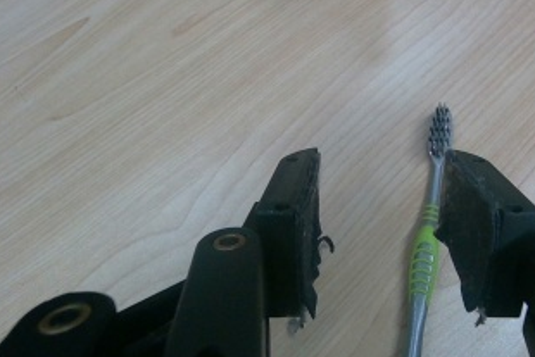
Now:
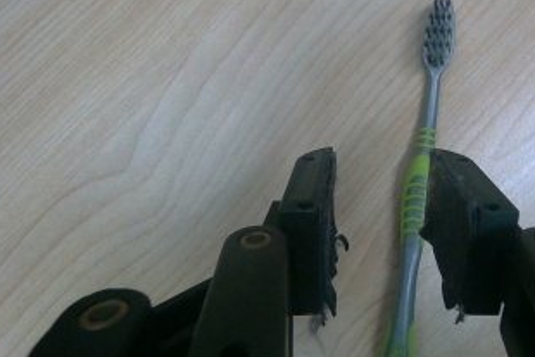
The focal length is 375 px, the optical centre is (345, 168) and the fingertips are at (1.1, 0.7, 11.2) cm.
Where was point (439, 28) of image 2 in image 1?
[440, 128]
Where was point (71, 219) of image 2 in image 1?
[126, 267]
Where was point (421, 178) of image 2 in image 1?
[427, 245]
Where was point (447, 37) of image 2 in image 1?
[447, 135]
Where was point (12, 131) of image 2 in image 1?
[95, 192]
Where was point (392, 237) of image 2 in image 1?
[401, 299]
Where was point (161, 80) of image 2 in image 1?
[219, 158]
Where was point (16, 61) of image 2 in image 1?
[111, 139]
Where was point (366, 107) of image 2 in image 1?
[382, 187]
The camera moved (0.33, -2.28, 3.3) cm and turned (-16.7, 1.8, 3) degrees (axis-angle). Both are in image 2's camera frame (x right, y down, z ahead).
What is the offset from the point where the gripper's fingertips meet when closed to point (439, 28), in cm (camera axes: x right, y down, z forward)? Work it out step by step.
Same point in image 1: (440, 128)
Lens distortion: small
Without the rotation = (440, 128) rotated by (16.7, -1.8, -3) degrees = (429, 6)
Disparity in y = 6 − 28 = -22 px
Pixels from centre = 6 − 168 = -162 px
Depth = (focal length × move down − pixels from centre × move ahead) / disparity = (375 × (-2.28) − (-162) × 3.3) / (-22) = (-855 − (-534.6)) / (-22) = -320.4 / (-22) = 14.6 cm
Right of the camera = (x − centre x) × depth / focal length = (439 − 345) × 14.6 / 375 = 3.7 cm
Down from the camera = (y − centre y) × depth / focal length = (28 − 168) × 14.6 / 375 = -5.5 cm
Offset = (right, down, depth) − fingertips = (3.7, -5.5, 14.6) − (1.1, 0.7, 11.2) = (2.6, -6.2, 3.4) cm
Would closing now pinch that exact spot? no
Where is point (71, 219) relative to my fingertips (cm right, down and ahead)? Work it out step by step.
Same point in image 1: (126, 267)
Lens distortion: small
Without the rotation = (126, 267) rotated by (16.7, -1.8, -3) degrees = (121, 168)
Disparity in y = 168 − 219 = -51 px
Pixels from centre = 168 − 168 = 0 px
Depth = (focal length × move down − pixels from centre × move ahead) / disparity = (375 × (-2.28) − 0 × 3.3) / (-51) = (-855 − 0) / (-51) = -855 / (-51) = 16.8 cm
Right of the camera = (x − centre x) × depth / focal length = (71 − 345) × 16.8 / 375 = -12.3 cm
Down from the camera = (y − centre y) × depth / focal length = (219 − 168) × 16.8 / 375 = 2.3 cm
Offset = (right, down, depth) − fingertips = (-12.3, 2.3, 16.8) − (1.1, 0.7, 11.2) = (-13.4, 1.6, 5.6) cm
Would closing now pinch that exact spot? no
